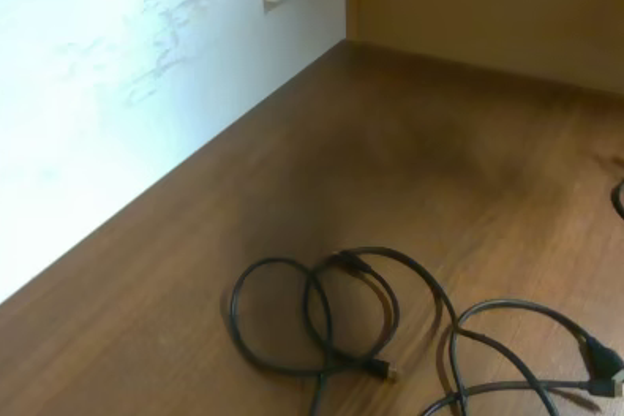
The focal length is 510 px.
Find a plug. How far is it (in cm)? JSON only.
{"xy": [607, 366], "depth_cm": 45.7}
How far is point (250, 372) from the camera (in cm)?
48.4
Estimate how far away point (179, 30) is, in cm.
64.3
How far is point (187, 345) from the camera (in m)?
0.51
